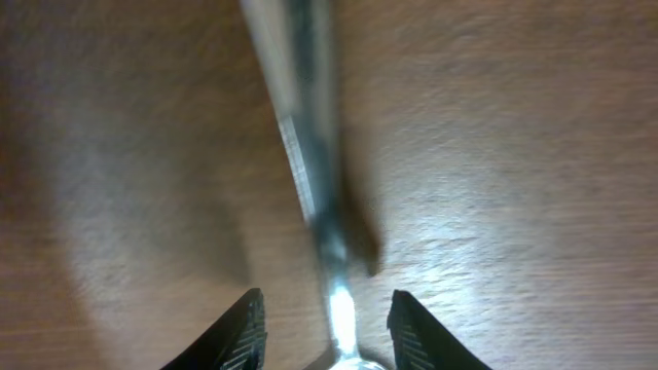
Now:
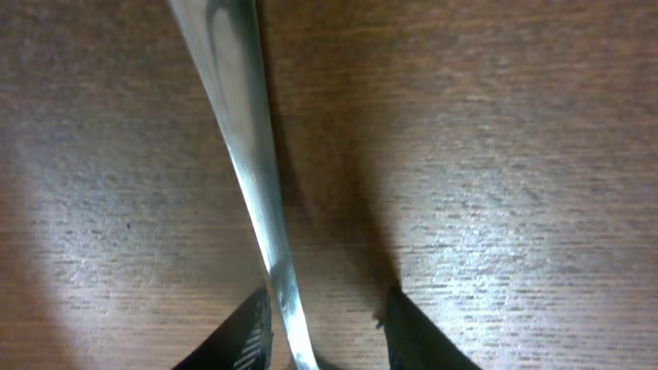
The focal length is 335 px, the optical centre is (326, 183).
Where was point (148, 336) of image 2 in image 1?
[185, 337]
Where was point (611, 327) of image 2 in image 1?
[589, 305]
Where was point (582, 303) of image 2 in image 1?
[568, 286]
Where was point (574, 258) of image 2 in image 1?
[564, 249]
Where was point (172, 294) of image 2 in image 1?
[214, 295]
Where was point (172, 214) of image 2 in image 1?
[224, 220]
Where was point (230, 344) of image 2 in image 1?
on the gripper
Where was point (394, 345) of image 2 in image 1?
on the gripper
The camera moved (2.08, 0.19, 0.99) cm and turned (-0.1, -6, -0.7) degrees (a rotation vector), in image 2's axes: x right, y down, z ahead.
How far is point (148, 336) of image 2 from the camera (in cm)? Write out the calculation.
Match in image 1: (185, 337)
Lens distortion: small
Corrected for the turn = (185, 337) rotated by (0.1, 6, 0.7) degrees = (223, 329)
Disparity in x = 223 − 148 = 75 px
Pixels from centre = 223 − 326 = -103 px
Depth = (focal length × move right − pixels from centre × move ahead) / disparity = (335 × 2.08 − (-103) × 0.99) / 75 = (696.8 − (-101.97)) / 75 = 798.77 / 75 = 10.7 cm
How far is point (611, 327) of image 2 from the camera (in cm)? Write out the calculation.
Match in image 1: (589, 305)
Lens distortion: small
Corrected for the turn = (589, 305) rotated by (0.1, 6, 0.7) degrees = (649, 320)
Disparity in x = 649 − 611 = 38 px
Pixels from centre = 649 − 326 = 323 px
Depth = (focal length × move right − pixels from centre × move ahead) / disparity = (335 × 2.08 − 323 × 0.99) / 38 = (696.8 − 319.77) / 38 = 377.03 / 38 = 9.9 cm
